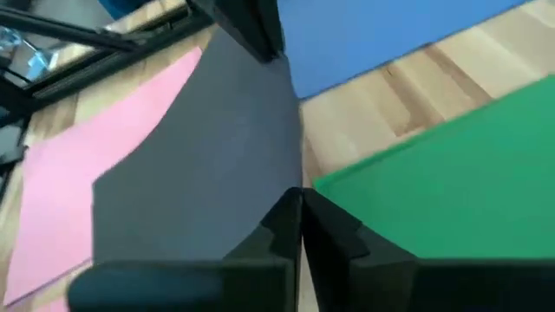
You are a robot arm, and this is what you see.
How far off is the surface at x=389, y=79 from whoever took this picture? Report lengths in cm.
28.6 centimetres
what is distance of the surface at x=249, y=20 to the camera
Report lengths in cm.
12.8 centimetres
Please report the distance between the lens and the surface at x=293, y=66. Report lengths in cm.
34.2 centimetres
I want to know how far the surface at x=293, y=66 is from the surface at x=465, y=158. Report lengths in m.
0.208 metres
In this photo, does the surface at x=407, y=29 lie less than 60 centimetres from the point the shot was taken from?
yes
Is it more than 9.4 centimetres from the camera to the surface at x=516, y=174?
yes
